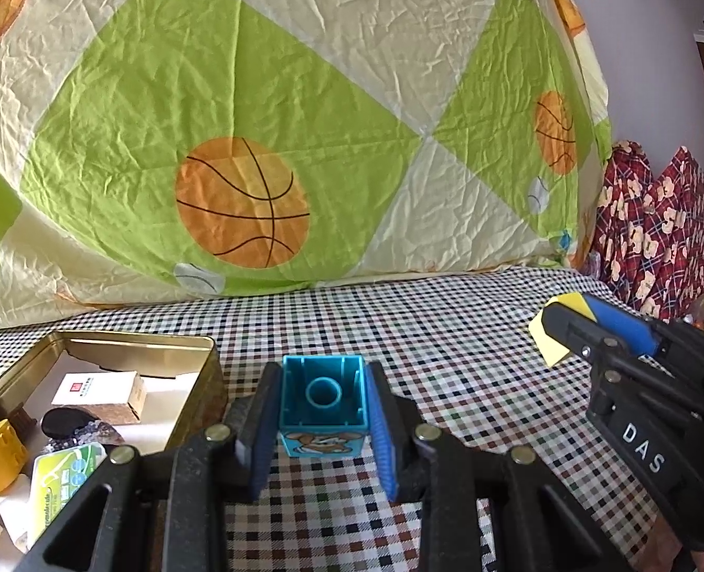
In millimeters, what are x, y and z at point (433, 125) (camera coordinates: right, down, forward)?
(114, -216, 387)

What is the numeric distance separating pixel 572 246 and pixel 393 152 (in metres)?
0.43

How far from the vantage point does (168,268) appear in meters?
0.35

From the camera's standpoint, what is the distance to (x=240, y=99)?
0.977 ft

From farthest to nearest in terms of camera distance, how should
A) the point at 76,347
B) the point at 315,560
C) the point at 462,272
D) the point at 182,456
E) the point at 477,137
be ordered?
the point at 462,272, the point at 477,137, the point at 76,347, the point at 315,560, the point at 182,456

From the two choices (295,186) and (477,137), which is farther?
(477,137)

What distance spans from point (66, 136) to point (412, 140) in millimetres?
435

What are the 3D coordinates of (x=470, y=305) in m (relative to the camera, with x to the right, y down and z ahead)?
(0.157, 0.025, 0.404)

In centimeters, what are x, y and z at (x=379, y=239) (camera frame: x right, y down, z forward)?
(3.7, -6.2, 42.1)

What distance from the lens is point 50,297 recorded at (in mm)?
300

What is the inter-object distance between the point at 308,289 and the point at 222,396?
0.778 ft

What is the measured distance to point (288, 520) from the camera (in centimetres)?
14.4

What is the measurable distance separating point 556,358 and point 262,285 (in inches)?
13.69

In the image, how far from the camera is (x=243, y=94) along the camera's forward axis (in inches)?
11.67

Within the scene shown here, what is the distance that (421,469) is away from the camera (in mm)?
70

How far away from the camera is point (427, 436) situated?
77 mm

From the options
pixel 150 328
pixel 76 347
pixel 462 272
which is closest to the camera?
pixel 76 347

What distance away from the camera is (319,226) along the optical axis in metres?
0.39

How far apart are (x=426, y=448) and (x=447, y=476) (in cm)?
1.2

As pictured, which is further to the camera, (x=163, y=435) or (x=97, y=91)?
(x=97, y=91)

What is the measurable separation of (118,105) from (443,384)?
0.44m

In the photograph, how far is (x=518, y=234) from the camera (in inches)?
19.68

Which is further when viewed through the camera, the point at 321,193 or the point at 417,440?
the point at 321,193
